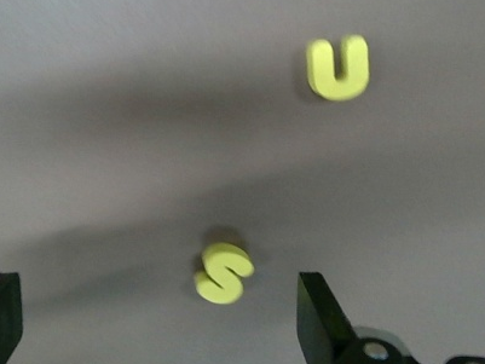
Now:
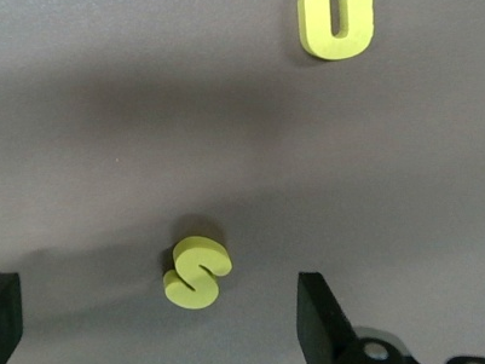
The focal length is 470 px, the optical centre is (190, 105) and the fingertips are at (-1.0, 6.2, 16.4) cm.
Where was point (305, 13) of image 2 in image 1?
[313, 62]
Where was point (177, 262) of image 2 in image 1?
[206, 265]
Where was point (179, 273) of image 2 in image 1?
[209, 274]
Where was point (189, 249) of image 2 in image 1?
[217, 254]
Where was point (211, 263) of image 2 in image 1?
[235, 265]
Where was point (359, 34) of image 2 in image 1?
[358, 80]
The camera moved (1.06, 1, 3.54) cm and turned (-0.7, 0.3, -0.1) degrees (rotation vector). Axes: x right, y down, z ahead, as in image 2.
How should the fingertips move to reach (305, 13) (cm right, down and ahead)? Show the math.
In image 1: (313, 62)
Lens distortion: small
With the camera's turn undone = (313, 62) rotated by (0.7, -0.3, 0.1) degrees = (311, 56)
Parallax in y = 56 − 13 = 43 px
Pixels from centre = 56 − 105 = -49 px
Depth = (focal length × move down − pixels from centre × move ahead) ÷ parallax = (470 × 1 − (-49) × 3.54) ÷ 43 = (470 − (-173.46)) ÷ 43 = 643.46 ÷ 43 = 15.0 cm
Right of the camera = (x − centre x) × depth ÷ focal length = (305 − 190) × 15.0 ÷ 470 = 3.7 cm
Down from the camera = (y − centre y) × depth ÷ focal length = (13 − 105) × 15.0 ÷ 470 = -2.9 cm
From the fingertips = (right, down, depth) − fingertips = (3.7, -2.9, 15.0) − (-1.0, 6.2, 16.4) = (4.7, -9.1, -1.4) cm
If I closed now, would that point be between the fingertips? no
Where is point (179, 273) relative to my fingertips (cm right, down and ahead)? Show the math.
In image 1: (209, 274)
Lens distortion: small
With the camera's turn undone = (209, 274) rotated by (0.7, -0.3, 0.1) degrees = (206, 268)
Parallax in x = 206 − 179 = 27 px
Pixels from centre = 206 − 190 = 16 px
Depth = (focal length × move right − pixels from centre × move ahead) ÷ parallax = (470 × 1.06 − 16 × 3.54) ÷ 27 = (498.2 − 56.64) ÷ 27 = 441.56 ÷ 27 = 16.4 cm
Right of the camera = (x − centre x) × depth ÷ focal length = (179 − 190) × 16.4 ÷ 470 = -0.4 cm
Down from the camera = (y − centre y) × depth ÷ focal length = (273 − 105) × 16.4 ÷ 470 = 5.9 cm
From the fingertips = (right, down, depth) − fingertips = (-0.4, 5.9, 16.4) − (-1.0, 6.2, 16.4) = (0.6, -0.3, 0.0) cm
If I closed now, would that point be between the fingertips? yes
